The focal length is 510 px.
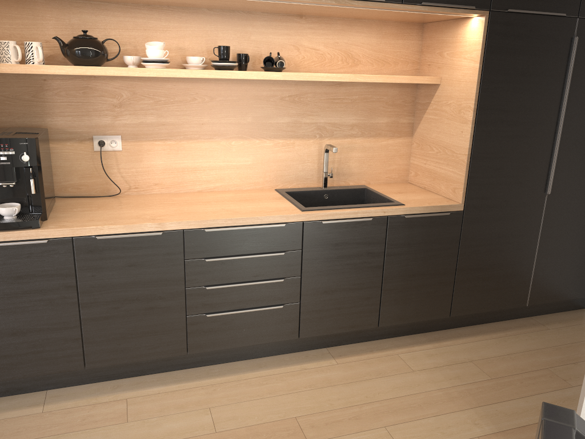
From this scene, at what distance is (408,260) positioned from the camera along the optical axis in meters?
2.95

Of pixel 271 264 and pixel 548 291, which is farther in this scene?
pixel 548 291

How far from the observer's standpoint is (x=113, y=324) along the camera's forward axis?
2.49m

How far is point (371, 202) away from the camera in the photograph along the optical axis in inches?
126

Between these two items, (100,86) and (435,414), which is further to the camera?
(100,86)

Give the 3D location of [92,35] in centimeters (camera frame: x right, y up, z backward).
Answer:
(-99, 91, -251)

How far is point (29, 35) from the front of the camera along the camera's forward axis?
2.55 m

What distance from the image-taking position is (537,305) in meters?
3.45

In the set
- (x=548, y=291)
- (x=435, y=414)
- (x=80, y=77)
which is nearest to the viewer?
(x=435, y=414)

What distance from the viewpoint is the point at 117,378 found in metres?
2.63

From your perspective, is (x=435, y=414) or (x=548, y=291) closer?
(x=435, y=414)

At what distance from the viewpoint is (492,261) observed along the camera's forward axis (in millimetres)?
3153

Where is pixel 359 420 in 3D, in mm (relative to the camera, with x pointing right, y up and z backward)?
(315, -944, -2380)

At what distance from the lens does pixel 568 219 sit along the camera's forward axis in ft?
10.7

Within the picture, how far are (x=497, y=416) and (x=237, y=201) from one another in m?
1.72

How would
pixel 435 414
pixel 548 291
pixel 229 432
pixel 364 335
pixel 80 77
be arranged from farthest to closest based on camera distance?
1. pixel 548 291
2. pixel 364 335
3. pixel 80 77
4. pixel 435 414
5. pixel 229 432

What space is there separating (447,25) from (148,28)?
1.71 m

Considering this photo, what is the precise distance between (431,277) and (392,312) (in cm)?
32

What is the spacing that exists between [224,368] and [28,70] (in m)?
1.78

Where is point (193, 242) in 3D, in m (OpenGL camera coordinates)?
(-0.49, -0.11, -2.50)

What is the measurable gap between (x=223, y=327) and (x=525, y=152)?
79.6 inches

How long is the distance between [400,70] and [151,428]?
250cm

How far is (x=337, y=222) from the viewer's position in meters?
2.71
